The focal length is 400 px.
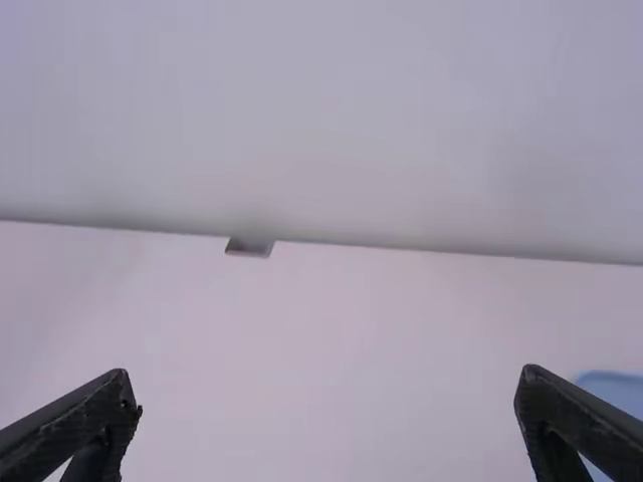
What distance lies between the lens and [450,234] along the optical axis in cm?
49.9

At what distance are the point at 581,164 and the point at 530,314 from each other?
163mm

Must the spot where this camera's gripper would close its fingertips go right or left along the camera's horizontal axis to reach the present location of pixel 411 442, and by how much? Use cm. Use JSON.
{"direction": "right", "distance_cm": 7.7}

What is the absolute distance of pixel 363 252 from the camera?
19.96 inches

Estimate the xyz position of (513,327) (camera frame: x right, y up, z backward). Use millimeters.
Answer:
(200, -86, -410)

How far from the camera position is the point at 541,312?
418 mm

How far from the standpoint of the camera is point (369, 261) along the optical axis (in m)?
0.49

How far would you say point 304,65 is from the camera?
0.38 meters

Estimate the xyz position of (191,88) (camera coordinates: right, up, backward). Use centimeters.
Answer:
(-14.3, 17.1, -42.6)

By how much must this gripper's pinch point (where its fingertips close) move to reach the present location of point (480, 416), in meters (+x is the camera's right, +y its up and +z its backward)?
(0.142, -0.120, -0.259)

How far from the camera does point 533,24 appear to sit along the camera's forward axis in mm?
319

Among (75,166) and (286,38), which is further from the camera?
(75,166)

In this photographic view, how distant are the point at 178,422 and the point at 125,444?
0.33 m

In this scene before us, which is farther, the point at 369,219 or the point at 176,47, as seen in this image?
the point at 369,219

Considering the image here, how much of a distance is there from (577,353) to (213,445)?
1.181 feet

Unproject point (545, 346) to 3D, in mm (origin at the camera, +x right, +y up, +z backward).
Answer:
(223, -102, -392)

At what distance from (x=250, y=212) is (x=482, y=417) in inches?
14.46

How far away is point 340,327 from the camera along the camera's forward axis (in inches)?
17.06

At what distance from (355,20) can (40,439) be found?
37.1cm

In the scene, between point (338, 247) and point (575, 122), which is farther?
point (338, 247)

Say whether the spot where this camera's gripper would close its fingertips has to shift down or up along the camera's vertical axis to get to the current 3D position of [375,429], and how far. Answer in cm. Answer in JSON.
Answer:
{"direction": "down", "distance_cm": 13.2}

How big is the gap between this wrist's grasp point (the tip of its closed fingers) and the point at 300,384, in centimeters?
31.7

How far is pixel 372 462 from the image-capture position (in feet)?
1.11

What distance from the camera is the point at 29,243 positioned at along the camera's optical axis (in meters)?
0.59

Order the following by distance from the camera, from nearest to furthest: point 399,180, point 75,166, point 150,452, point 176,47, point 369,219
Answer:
point 150,452 < point 176,47 < point 399,180 < point 369,219 < point 75,166

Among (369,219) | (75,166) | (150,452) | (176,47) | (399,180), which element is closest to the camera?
(150,452)

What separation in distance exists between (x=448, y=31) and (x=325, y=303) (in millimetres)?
299
